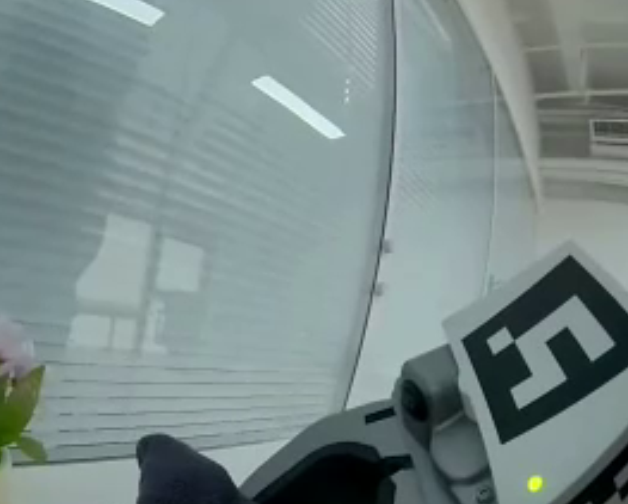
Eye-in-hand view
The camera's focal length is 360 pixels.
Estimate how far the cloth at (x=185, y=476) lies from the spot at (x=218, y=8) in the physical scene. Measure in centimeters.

60.0

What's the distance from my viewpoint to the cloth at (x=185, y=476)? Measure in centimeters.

11.3

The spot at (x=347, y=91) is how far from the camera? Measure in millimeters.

764

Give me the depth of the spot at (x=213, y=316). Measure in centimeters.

50.0

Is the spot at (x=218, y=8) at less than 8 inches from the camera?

No

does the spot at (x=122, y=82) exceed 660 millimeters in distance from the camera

No

